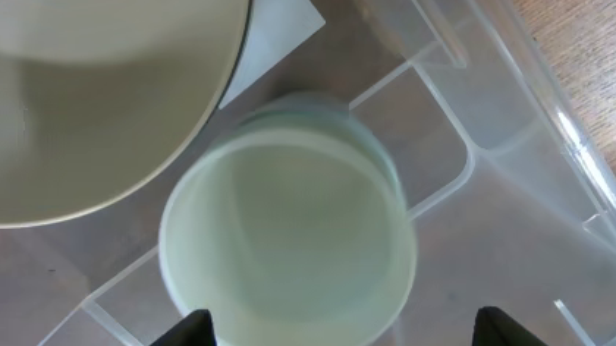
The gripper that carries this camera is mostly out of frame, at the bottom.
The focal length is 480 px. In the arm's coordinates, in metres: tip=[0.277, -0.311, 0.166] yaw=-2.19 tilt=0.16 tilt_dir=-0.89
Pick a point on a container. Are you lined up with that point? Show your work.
Container: at (540, 249)
Spot straight below the gripper: (337, 131)
Gap right in the image ≈ 0.125 m
Gap up in the image ≈ -0.075 m
Image right, in the arm's axes = (cos(yaw), sin(yaw)) = (cos(-2.19), sin(-2.19)) = (-0.580, -0.814)
Image up, in the arm's axes = (-sin(yaw), cos(yaw)) = (0.814, -0.580)
Move = gap right × image right + gap up × image up = 0.125 × (-0.580, -0.814) + (-0.075) × (0.814, -0.580) = (-0.134, -0.058) m
Goal = tip + move = (0.277, -0.311) + (-0.134, -0.058) = (0.143, -0.369) m
Distance to move = √((-0.134)² + (-0.058)²) = 0.146 m
Lined up (within 0.02 m)? 0.146 ≥ 0.02, so no
